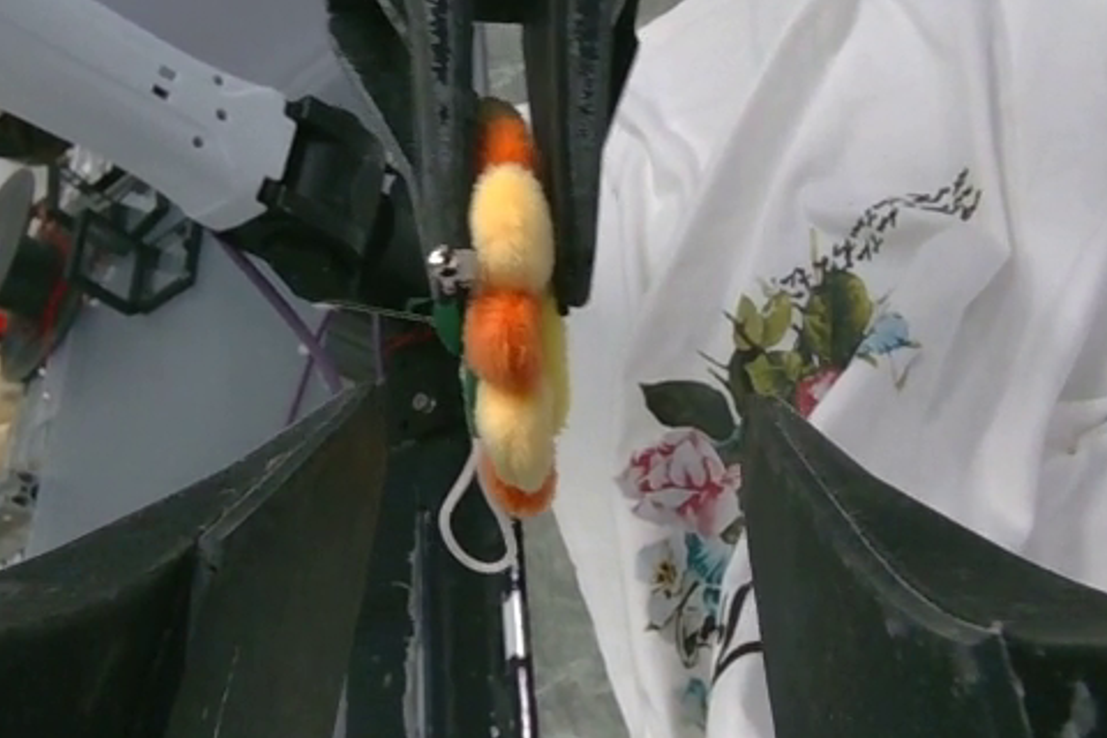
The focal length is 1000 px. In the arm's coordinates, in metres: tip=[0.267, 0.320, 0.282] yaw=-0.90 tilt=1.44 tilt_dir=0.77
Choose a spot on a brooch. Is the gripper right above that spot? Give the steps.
Brooch: pixel (508, 317)
Where the gripper would land: (558, 411)
Gap right in the image ~ 0.006 m (measured in the arm's xy plane; from this camera angle, the point appears left of the landing spot)
Gap up in the image ~ 0.006 m
Image right, in the arm's axes = (cos(yaw), sin(yaw)) = (cos(-0.90), sin(-0.90)) = (0.622, -0.783)
Image up, in the arm's axes = (-sin(yaw), cos(yaw)) = (0.783, 0.622)
Move = gap right * image right + gap up * image up = 0.006 * (0.622, -0.783) + 0.006 * (0.783, 0.622) = (0.008, -0.001) m
Target = tip + move = (0.267, 0.320) + (0.008, -0.001) = (0.275, 0.319) m
Length of the move = sqrt(0.008**2 + (-0.001)**2) = 0.008 m
Lined up (within 0.02 m)? 0.008 < 0.02, so yes
